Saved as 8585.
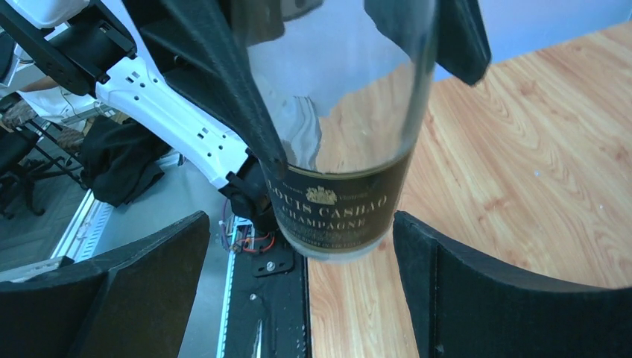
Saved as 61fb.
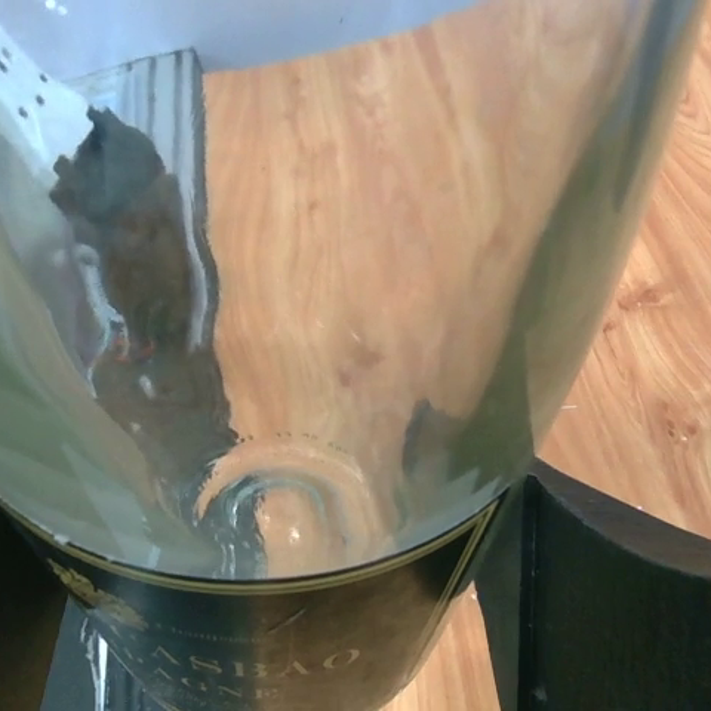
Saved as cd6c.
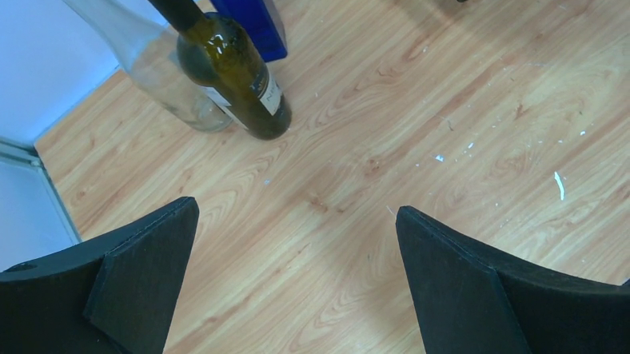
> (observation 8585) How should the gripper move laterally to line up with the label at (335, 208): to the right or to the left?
right
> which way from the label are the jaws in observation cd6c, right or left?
right
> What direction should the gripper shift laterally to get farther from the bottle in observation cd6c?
right
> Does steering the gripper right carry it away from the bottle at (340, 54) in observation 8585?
nope
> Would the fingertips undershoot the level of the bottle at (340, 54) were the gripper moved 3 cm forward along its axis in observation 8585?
nope
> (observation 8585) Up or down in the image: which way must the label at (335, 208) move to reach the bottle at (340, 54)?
up
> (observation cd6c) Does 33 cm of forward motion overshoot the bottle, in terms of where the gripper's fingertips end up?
yep
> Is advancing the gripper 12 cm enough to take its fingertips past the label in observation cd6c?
nope
